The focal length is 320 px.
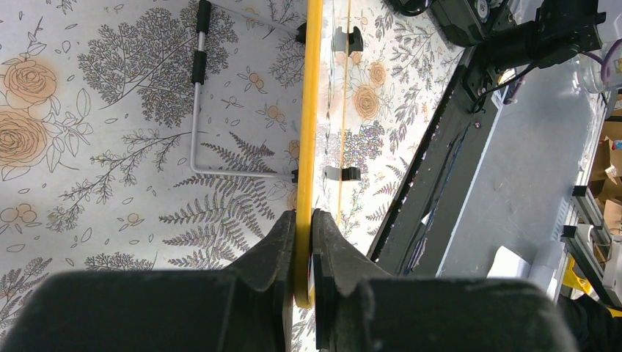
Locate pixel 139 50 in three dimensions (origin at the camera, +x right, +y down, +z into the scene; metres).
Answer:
(-0.138, -0.103, 0.249)

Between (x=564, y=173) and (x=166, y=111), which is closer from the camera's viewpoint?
(x=166, y=111)

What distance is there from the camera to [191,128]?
27.2cm

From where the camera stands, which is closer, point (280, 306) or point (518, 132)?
point (280, 306)

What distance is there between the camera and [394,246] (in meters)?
0.42

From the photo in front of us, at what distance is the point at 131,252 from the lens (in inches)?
9.79

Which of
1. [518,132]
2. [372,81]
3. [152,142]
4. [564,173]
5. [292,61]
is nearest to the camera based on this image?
[152,142]

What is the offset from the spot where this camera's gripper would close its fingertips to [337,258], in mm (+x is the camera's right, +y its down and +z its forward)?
(9, 4, -60)

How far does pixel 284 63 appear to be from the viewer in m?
0.32

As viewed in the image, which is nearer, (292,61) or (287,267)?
(287,267)

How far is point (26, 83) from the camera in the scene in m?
0.21

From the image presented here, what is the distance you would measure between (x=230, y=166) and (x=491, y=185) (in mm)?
463

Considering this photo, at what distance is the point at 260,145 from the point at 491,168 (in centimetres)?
43.2

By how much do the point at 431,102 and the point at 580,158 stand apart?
0.60 metres

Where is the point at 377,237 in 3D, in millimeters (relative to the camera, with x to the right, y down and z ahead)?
(82, 74, 398)

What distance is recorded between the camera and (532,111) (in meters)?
0.63

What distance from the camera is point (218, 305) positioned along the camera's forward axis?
3.8cm

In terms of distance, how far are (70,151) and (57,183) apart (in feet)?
0.08

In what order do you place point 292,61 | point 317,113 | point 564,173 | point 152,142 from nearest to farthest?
point 317,113
point 152,142
point 292,61
point 564,173

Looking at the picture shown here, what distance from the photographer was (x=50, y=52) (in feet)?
0.72

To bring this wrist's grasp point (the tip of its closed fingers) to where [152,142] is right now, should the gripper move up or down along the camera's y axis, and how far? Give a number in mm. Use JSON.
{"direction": "up", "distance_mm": 49}

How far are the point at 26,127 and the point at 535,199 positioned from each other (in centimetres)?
78.8

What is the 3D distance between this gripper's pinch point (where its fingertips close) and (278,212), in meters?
0.17

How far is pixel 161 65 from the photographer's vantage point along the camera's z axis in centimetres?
25.8

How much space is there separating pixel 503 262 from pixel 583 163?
1.497ft

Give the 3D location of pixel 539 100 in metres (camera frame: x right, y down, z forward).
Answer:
(0.470, -0.165, 0.646)

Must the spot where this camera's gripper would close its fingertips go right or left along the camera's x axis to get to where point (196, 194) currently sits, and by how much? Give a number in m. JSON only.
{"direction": "left", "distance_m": 0.100}
